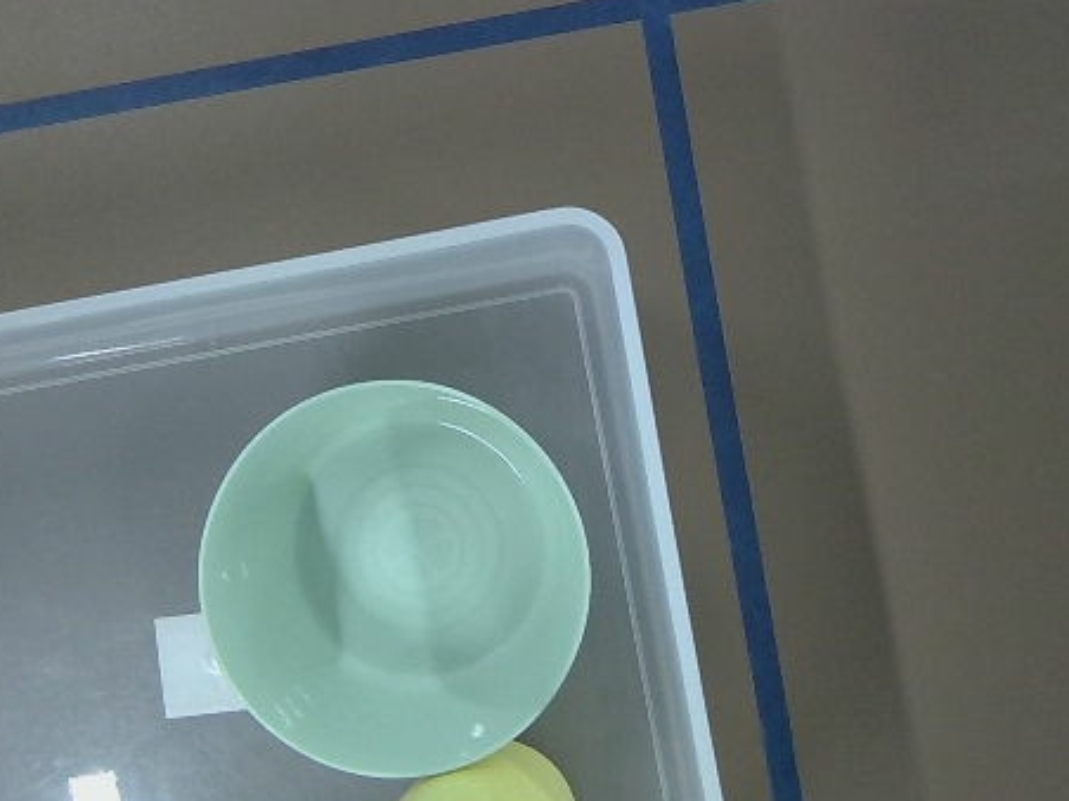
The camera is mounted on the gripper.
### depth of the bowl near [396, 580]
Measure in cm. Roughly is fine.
38 centimetres or so.

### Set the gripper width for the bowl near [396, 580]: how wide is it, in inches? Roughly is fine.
It measures about 5 inches.

